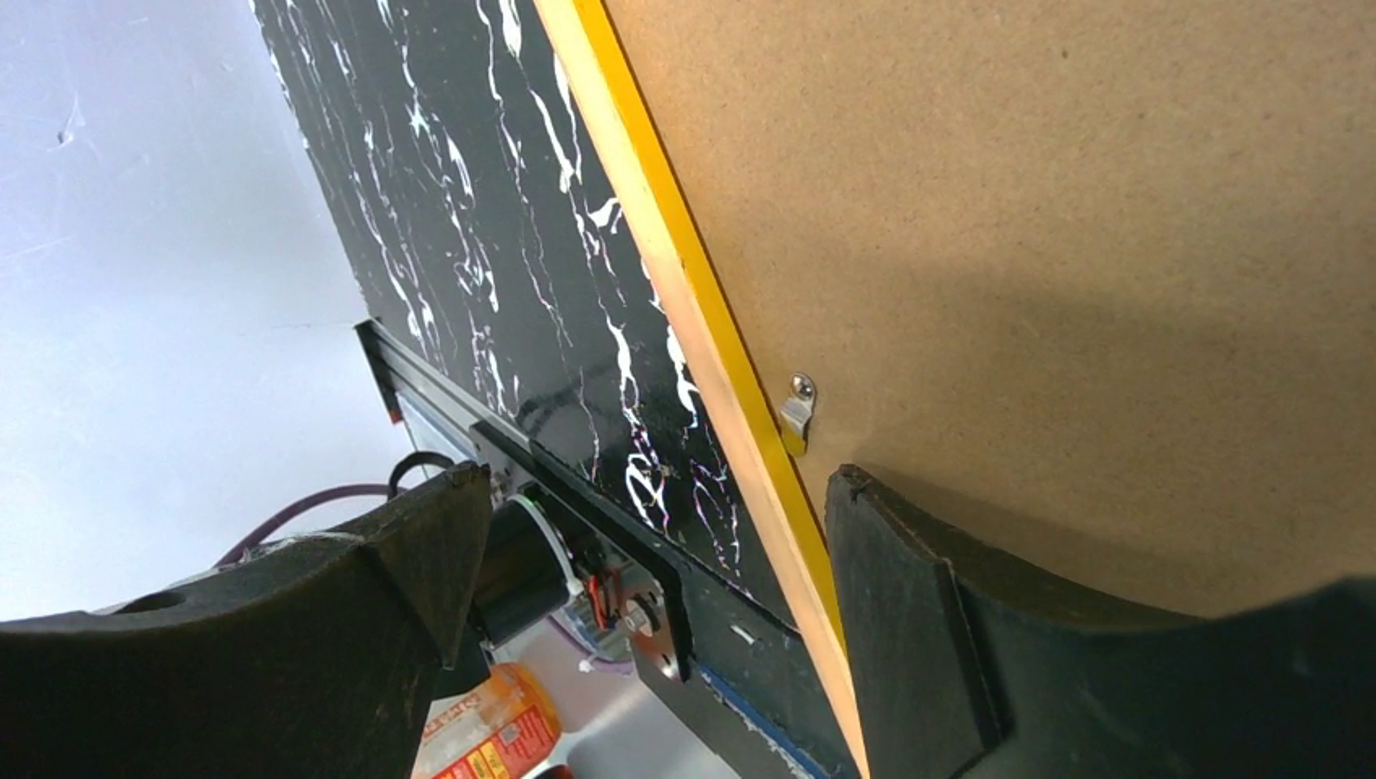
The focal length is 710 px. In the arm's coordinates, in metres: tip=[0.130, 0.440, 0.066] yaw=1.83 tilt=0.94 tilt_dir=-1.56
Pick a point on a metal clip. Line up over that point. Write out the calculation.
Metal clip: pixel (795, 409)
Going straight down, the gripper lands at: (762, 420)
Gap right in the picture ≈ 0.005 m
Gap up in the picture ≈ 0.004 m
Picture right, in the arm's axes = (cos(yaw), sin(yaw)) = (cos(1.83), sin(1.83)) = (-0.256, 0.967)
Picture up, in the arm's axes = (-sin(yaw), cos(yaw)) = (-0.967, -0.256)
Move = gap right · picture right + gap up · picture up = 0.005 · (-0.256, 0.967) + 0.004 · (-0.967, -0.256) = (-0.005, 0.004) m
New position = tip + move = (0.130, 0.440) + (-0.005, 0.004) = (0.125, 0.444) m
Distance to move = √((-0.005)² + 0.004²) = 0.006 m
Lined up already (within 0.02 m)? 0.006 < 0.02, so yes
